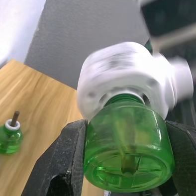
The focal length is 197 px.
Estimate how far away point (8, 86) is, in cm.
33.3
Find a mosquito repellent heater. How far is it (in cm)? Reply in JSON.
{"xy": [129, 79], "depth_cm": 11.2}
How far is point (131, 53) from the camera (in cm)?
12.3
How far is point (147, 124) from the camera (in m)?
0.09
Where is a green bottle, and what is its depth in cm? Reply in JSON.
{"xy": [127, 148], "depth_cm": 7.6}
